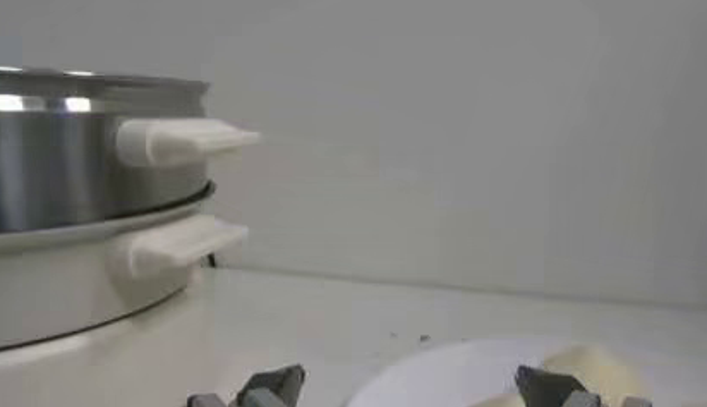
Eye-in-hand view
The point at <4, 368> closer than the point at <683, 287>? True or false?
True.
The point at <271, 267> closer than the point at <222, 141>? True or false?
False.
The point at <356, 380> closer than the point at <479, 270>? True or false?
True.
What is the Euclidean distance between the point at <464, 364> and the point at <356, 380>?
0.088 m.
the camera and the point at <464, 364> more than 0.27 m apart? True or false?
True.
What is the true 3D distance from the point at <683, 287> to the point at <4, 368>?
0.634 m.
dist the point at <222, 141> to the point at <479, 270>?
0.412 m.
